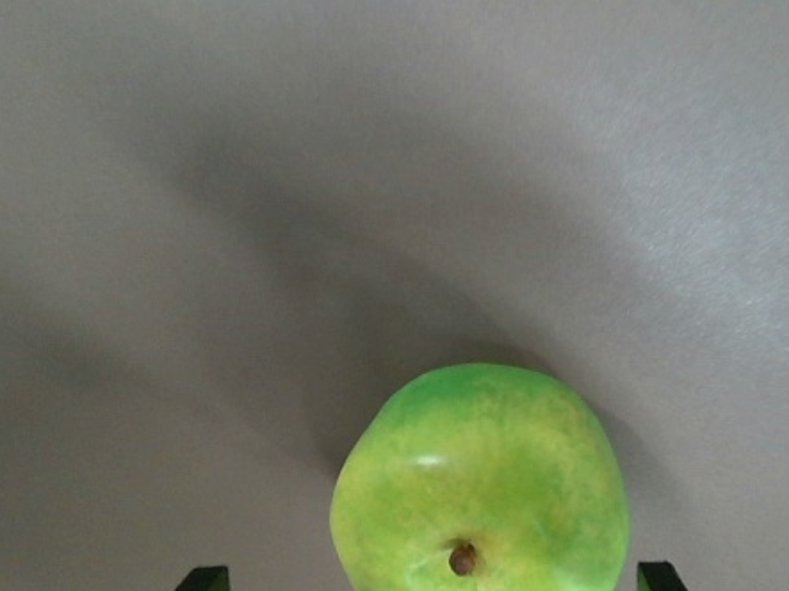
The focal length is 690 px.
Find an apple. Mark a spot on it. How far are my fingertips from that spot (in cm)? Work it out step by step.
Where the fingertips would meet: at (434, 575), depth ≈ 16.4 cm
Apple: at (481, 517), depth ≈ 15.6 cm
Ahead = object depth - fingertip depth = 15.6 - 16.4 = -0.8 cm
Right of the fingertips ≈ 1.1 cm
Down from the fingertips ≈ -1.6 cm
Distance = sqrt(ahead^2 + right^2 + down^2) = sqrt((-0.8)^2 + 1.1^2 + (-1.6)^2) = 2.1 cm
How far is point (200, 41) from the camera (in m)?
0.21
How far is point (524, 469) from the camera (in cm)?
15.7
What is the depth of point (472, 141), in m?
0.21
